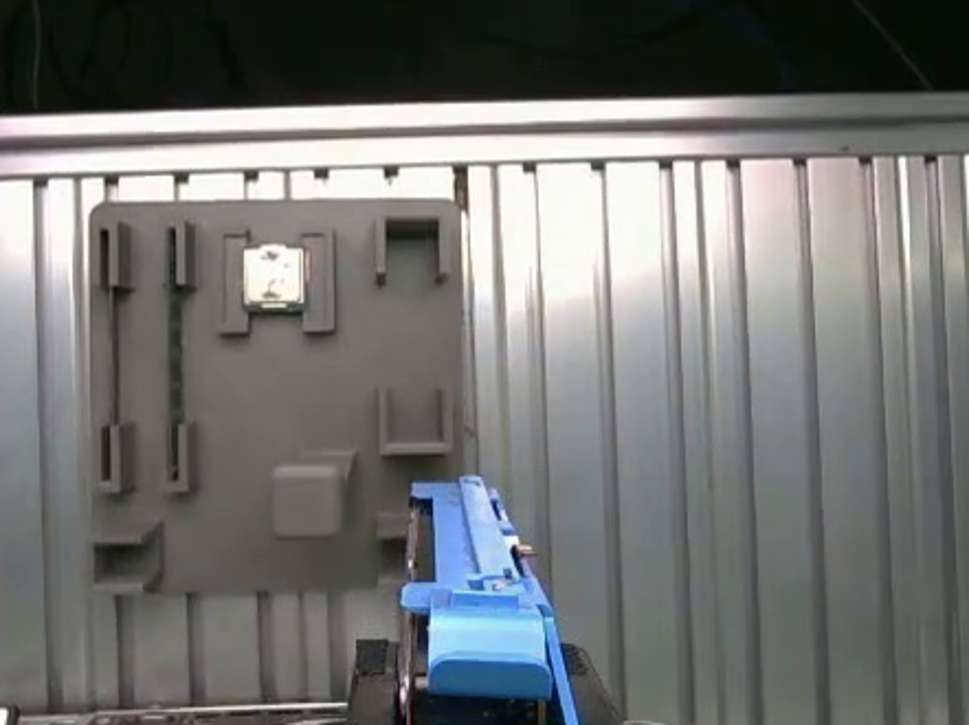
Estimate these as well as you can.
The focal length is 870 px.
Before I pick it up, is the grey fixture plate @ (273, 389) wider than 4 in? Yes.
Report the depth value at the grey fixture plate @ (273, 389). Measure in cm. Approx. 48.4 cm.
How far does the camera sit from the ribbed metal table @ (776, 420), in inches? Approx. 19.9 in.
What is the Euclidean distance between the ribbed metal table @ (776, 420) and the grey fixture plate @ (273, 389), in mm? Approx. 291 mm.
